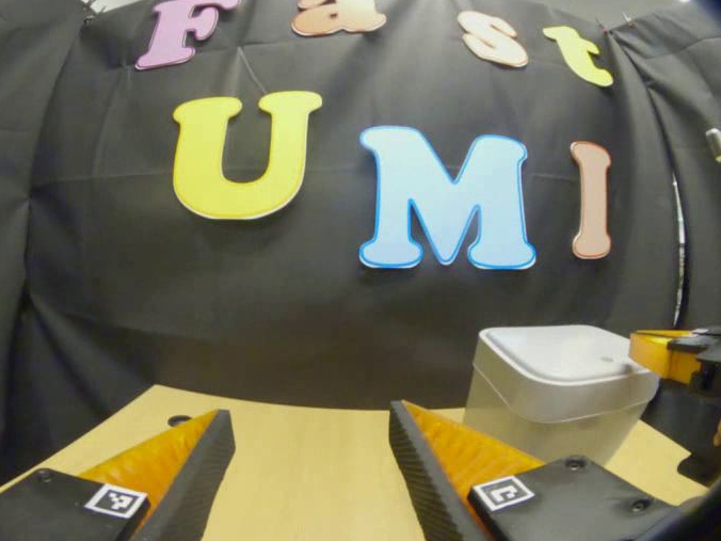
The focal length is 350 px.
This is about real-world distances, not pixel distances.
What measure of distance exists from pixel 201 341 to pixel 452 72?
100.0cm

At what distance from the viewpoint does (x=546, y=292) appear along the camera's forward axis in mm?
762

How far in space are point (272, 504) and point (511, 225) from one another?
2.561 ft

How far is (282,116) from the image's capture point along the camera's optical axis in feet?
2.317

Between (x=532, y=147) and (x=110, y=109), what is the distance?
116.0cm

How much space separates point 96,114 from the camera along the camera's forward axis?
666 mm

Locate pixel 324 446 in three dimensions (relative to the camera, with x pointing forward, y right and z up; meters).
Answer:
(0.590, -0.056, -0.395)

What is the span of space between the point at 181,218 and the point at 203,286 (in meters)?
0.190

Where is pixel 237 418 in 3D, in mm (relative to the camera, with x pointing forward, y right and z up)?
(653, -259, -377)

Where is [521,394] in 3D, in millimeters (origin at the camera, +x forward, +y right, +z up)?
(314, 176, -147)

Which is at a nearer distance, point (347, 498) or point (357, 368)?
point (347, 498)

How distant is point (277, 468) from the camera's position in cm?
49.8

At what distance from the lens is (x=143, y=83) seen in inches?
26.64

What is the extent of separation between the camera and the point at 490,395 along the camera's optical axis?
40.4cm

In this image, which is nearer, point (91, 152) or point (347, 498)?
point (347, 498)

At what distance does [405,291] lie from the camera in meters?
0.738

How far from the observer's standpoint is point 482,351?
0.463 m

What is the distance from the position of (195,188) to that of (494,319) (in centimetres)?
77.5

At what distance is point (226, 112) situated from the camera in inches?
27.36

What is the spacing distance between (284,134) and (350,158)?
0.165 meters
